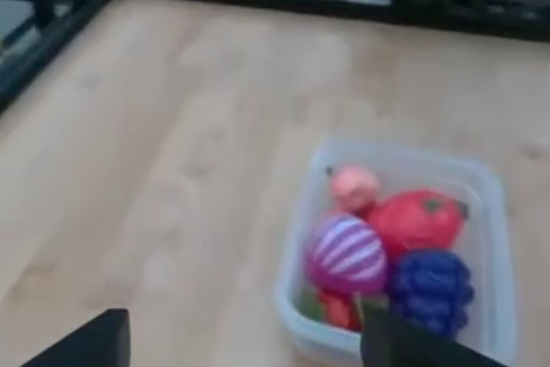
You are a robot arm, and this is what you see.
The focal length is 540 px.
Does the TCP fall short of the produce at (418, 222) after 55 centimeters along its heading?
no
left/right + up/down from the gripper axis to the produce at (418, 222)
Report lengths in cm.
You'd move 12.6 centimeters right and 4.8 centimeters down.
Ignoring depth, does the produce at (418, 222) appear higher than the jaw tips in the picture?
Yes.
